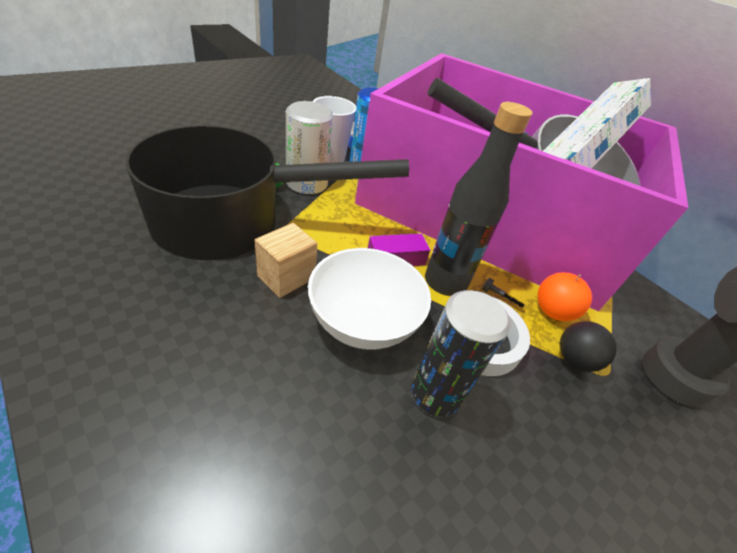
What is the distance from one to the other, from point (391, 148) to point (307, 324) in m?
0.265

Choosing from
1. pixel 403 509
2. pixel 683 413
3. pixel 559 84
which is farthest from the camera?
pixel 559 84

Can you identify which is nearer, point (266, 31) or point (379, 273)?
point (379, 273)

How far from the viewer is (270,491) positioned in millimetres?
324

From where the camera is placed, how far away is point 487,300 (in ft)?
1.068

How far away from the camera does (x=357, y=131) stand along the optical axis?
2.066 ft

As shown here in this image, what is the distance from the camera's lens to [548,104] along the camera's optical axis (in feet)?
2.099

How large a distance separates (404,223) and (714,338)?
1.263 feet

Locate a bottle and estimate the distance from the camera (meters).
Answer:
[476,205], 0.416 meters

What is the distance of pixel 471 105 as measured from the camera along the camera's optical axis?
0.492m

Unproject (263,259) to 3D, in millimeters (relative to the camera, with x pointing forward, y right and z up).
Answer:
(452, -119, 19)

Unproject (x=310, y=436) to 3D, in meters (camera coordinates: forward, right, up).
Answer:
(0.361, -0.052, -0.145)

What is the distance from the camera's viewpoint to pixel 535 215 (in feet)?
1.629

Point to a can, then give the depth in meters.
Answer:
(459, 351), 0.315 meters

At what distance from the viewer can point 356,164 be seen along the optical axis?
49.0cm

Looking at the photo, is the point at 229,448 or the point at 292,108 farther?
the point at 292,108

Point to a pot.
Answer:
(222, 172)

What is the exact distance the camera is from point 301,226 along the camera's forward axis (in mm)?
568

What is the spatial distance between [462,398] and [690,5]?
77.9 centimetres

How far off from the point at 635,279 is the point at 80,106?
3.205 feet
